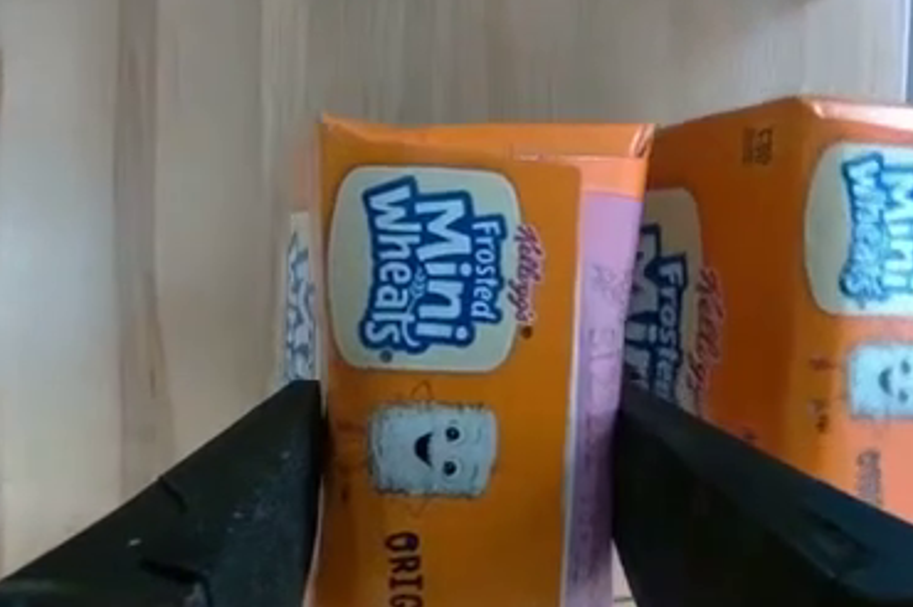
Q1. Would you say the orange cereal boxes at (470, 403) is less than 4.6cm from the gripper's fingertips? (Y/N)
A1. Y

